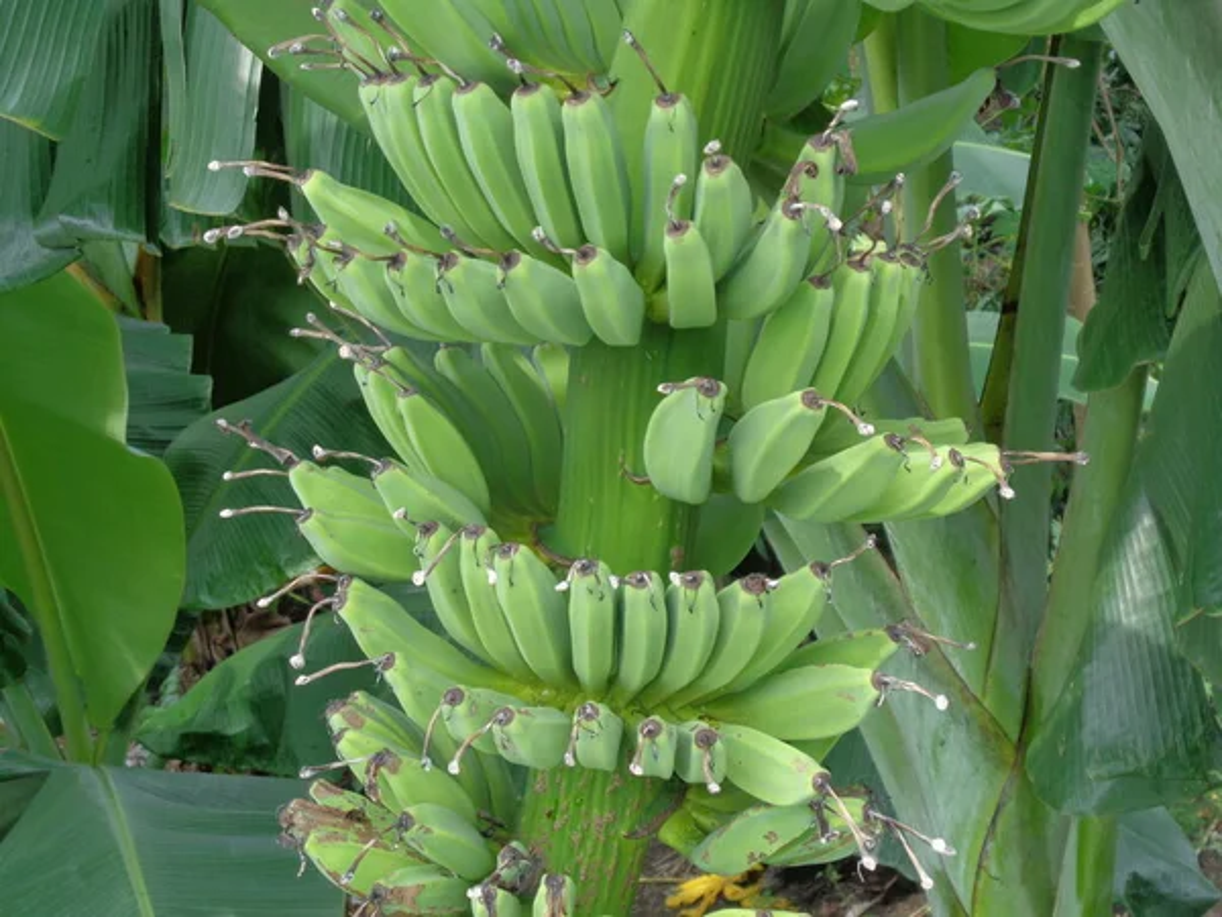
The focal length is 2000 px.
- Distance of the unripe banana at (660, 178) from the lens in cm? Roughly is fine.
- I'd say 116 cm.
